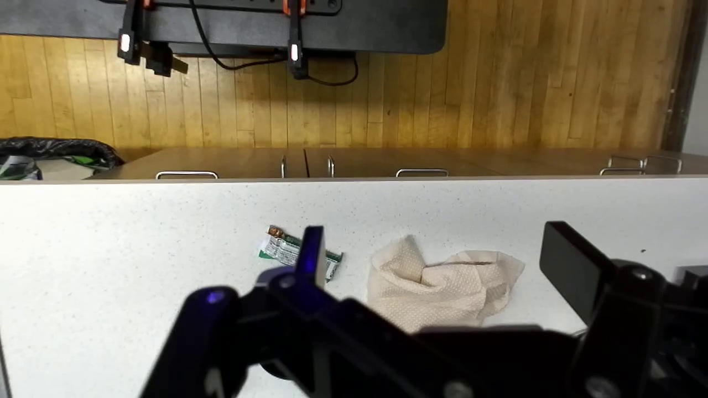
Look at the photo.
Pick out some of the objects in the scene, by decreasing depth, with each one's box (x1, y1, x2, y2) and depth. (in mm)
1. black trash bag: [0, 137, 125, 169]; 1003 mm
2. beige cloth: [368, 236, 524, 333]; 679 mm

